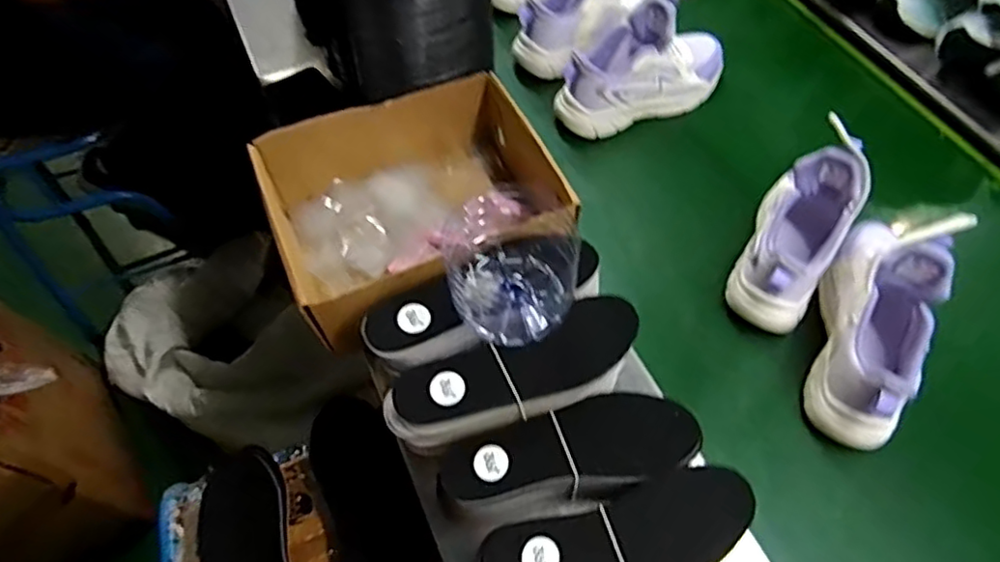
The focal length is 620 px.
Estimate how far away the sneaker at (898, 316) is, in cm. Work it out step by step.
Edges: (932, 219), (853, 449)
True span parallel to the image plane ≈ 23.4 cm
Span in pixels = √((932 − 853)² + (449 − 219)²) = 243 px
Depth = focal length × true span ÷ span in pixels = 620 × 23.4 ÷ 243 = 59.7 cm
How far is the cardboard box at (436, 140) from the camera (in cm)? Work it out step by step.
Edges: (280, 260), (522, 111)
True span parallel to the image plane ≈ 29.7 cm
Span in pixels = √((522 − 280)² + (260 − 111)²) = 284 px
Depth = focal length × true span ÷ span in pixels = 620 × 29.7 ÷ 284 = 64.8 cm
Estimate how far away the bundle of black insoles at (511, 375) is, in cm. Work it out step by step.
Edges: (383, 417), (637, 331)
True span parallel to the image plane ≈ 22.5 cm
Span in pixels = √((637 − 383)² + (417 − 331)²) = 268 px
Depth = focal length × true span ÷ span in pixels = 620 × 22.5 ÷ 268 = 52.1 cm
